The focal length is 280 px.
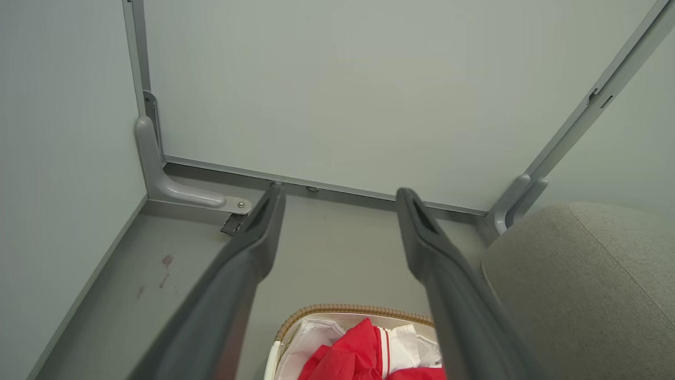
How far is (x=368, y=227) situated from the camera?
79.9 centimetres

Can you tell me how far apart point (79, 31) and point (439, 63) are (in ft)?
1.942

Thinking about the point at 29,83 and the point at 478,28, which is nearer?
the point at 29,83

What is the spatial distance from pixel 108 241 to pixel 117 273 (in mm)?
106

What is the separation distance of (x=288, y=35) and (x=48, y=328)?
0.584 meters

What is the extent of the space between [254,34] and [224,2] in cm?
7.0

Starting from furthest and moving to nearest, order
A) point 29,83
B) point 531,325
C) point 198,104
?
point 198,104 > point 531,325 > point 29,83

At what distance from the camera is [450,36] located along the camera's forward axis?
0.538 m

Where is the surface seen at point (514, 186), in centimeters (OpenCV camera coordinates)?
(51.7, -1.3, 80.6)

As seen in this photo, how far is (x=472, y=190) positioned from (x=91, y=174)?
86.9 cm

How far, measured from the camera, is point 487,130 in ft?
2.255

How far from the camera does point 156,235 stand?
0.598 m

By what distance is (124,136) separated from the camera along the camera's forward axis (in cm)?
44.0

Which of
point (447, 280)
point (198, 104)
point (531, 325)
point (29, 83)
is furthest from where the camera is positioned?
point (198, 104)

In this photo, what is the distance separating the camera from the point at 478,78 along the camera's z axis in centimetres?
59.7

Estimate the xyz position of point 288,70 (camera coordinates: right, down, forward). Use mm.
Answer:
(-98, -246, 557)

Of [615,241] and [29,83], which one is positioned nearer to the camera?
[29,83]

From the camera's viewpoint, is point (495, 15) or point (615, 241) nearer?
point (615, 241)

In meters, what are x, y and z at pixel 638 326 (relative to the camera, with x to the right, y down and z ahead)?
(0.406, 0.186, 0.357)

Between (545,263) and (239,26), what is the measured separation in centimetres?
70.1

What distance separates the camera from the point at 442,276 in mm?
71

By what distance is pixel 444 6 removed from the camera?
0.499 m

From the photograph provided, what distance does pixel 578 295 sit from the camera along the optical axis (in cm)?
42.8
